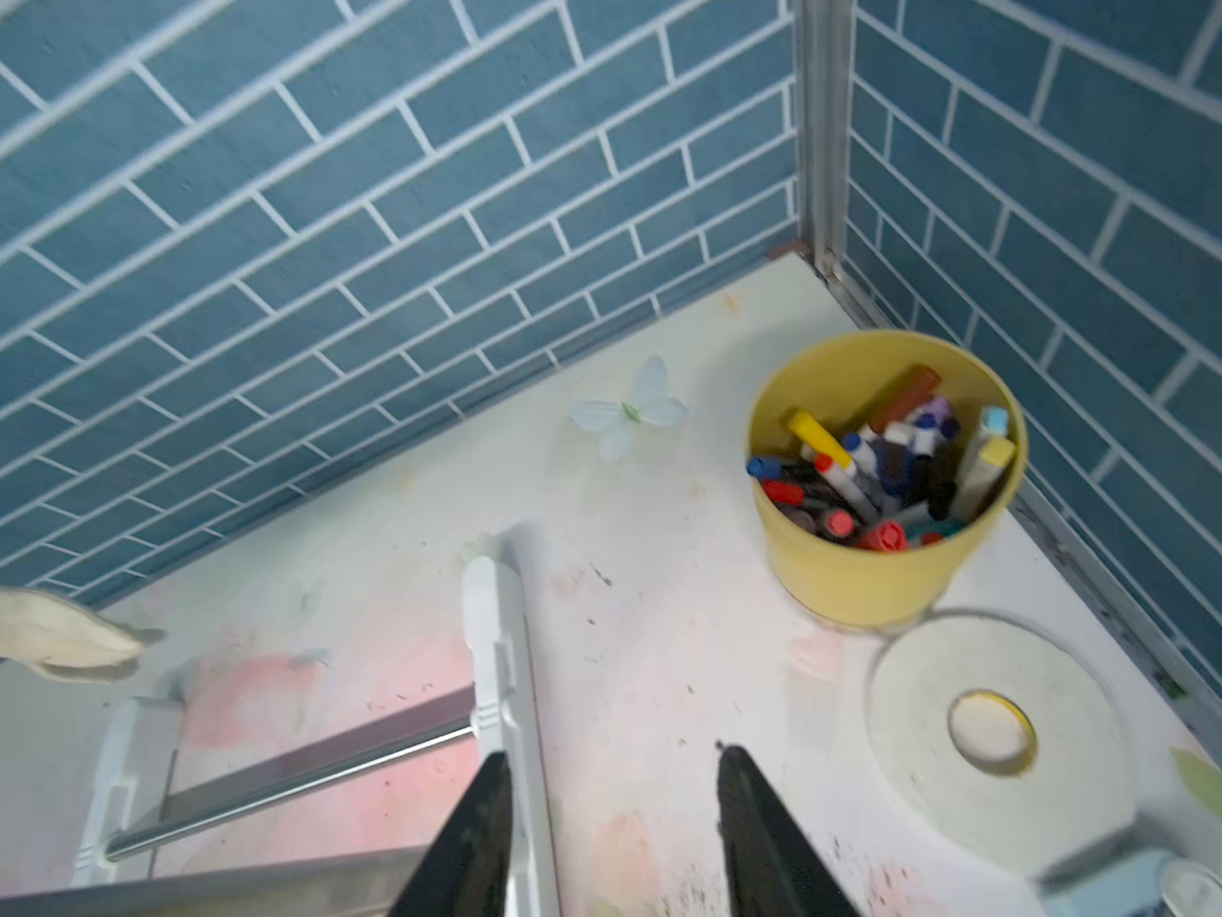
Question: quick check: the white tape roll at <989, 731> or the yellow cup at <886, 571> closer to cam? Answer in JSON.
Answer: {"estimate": "yellow cup"}

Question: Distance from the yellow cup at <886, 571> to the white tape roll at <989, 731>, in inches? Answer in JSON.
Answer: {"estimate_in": 6.1}

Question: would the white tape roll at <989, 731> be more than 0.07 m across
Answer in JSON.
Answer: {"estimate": true}

